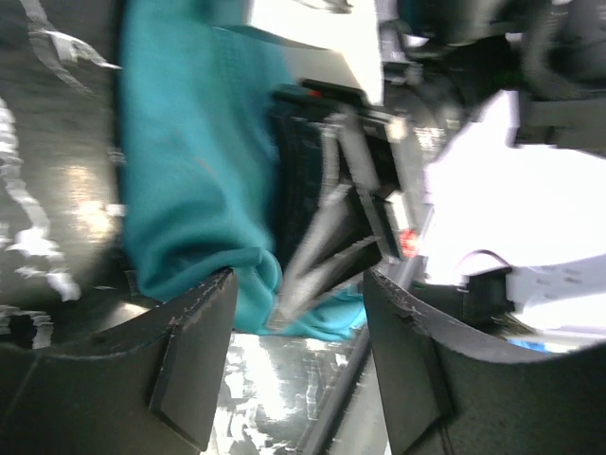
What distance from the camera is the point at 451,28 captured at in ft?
0.575

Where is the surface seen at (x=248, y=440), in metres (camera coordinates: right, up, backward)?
(-0.031, -0.117, -0.204)

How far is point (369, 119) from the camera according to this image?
156 millimetres

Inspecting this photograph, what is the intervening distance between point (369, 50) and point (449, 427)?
137mm

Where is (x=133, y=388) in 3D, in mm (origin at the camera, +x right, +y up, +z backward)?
(-27, -25, -58)

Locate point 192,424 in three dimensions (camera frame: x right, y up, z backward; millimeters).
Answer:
(-28, -49, -92)

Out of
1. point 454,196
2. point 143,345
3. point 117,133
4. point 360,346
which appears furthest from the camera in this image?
point 454,196

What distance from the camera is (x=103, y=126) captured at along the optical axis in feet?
0.446

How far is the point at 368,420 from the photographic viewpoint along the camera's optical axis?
368mm

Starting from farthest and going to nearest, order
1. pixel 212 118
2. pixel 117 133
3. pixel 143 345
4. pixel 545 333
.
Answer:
1. pixel 545 333
2. pixel 212 118
3. pixel 117 133
4. pixel 143 345

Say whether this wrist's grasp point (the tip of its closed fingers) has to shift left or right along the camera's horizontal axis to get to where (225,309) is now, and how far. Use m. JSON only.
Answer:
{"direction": "left", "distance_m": 0.026}

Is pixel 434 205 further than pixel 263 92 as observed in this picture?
Yes

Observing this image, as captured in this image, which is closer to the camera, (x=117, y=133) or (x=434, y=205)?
(x=117, y=133)

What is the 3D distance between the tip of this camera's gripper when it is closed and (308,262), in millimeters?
47

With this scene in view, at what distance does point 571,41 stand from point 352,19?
0.127 metres

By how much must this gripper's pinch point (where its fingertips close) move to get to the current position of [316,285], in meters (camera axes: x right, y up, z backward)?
(0.009, -0.012, -0.059)

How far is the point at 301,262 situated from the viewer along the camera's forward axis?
19.2 cm

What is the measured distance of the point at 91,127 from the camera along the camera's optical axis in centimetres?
13.2

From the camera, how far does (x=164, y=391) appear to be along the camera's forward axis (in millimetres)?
72

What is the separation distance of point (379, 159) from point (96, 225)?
4.84 inches

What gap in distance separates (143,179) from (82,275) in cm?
4.1

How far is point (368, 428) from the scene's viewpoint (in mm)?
367

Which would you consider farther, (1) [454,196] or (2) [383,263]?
(1) [454,196]

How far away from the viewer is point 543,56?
0.182 m

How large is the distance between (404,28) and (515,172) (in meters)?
0.604

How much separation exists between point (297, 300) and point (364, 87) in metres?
0.114

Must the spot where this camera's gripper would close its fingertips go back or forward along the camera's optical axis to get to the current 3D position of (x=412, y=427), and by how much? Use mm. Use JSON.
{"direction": "back", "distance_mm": 61}
